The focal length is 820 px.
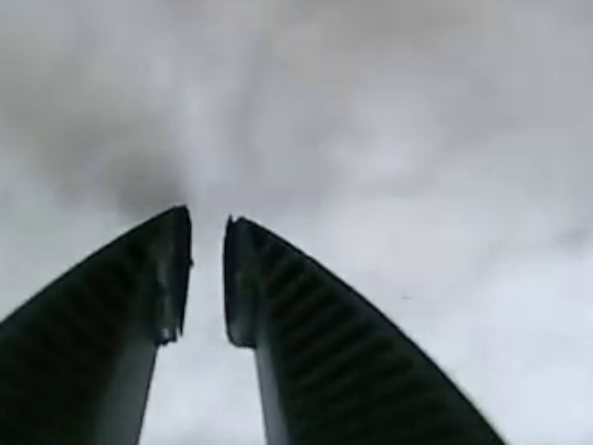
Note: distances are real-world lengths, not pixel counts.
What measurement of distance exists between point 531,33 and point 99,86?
0.067m

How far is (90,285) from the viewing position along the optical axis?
112 millimetres

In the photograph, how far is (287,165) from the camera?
0.429 feet

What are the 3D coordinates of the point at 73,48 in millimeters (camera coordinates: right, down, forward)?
(-34, -26, 121)

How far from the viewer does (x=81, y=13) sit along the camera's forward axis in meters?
0.118

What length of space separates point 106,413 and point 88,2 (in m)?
0.059

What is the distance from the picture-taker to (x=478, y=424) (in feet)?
0.307

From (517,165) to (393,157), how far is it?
2.0 centimetres

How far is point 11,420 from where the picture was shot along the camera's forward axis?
0.090 meters

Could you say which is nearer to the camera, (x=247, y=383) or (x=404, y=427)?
(x=404, y=427)

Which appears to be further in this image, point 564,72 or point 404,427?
point 564,72

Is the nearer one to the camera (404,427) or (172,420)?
(404,427)

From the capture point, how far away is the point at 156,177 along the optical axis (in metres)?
0.130

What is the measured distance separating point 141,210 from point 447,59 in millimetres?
54

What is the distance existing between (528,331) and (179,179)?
6.7cm

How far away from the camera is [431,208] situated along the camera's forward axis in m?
0.137

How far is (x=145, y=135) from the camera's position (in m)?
0.127

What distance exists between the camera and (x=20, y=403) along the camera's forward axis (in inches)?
3.64

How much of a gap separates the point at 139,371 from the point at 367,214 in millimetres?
46

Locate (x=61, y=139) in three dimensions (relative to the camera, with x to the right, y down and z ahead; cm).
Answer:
(-3.7, -1.3, 12.7)

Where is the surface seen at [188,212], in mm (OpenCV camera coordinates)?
(-17, -2, 131)
